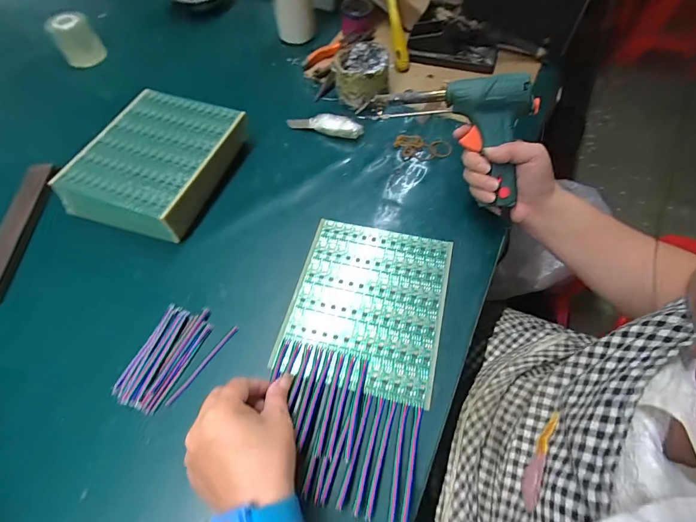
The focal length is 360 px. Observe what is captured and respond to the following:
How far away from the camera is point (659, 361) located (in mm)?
214

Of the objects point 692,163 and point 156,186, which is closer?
point 156,186

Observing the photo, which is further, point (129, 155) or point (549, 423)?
point (129, 155)

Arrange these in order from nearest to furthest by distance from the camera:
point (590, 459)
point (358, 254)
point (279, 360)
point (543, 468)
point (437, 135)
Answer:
point (590, 459) → point (543, 468) → point (279, 360) → point (358, 254) → point (437, 135)

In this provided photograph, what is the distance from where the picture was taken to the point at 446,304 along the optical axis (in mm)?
399

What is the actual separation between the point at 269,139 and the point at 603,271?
0.464 meters

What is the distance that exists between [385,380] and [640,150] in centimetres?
178.0

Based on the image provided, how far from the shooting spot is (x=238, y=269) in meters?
0.430

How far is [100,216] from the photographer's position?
0.466 metres

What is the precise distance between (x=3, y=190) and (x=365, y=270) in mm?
939

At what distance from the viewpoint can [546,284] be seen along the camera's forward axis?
83.1 centimetres

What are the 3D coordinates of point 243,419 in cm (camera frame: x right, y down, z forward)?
(-8.1, 12.3, 27.9)

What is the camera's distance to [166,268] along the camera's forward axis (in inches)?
16.78

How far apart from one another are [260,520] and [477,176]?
38.7 centimetres

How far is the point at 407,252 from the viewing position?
17.03 inches

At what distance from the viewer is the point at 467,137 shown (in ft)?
1.396

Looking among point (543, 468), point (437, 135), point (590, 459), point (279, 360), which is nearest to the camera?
point (590, 459)

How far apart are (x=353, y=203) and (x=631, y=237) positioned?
31.7cm

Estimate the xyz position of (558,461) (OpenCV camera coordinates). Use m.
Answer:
(0.144, 0.137, 0.245)

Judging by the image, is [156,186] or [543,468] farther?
[156,186]

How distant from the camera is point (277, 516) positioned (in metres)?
0.247

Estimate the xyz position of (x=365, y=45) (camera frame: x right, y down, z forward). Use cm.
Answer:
(2.6, -31.9, 53.3)

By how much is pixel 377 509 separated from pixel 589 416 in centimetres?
18.0
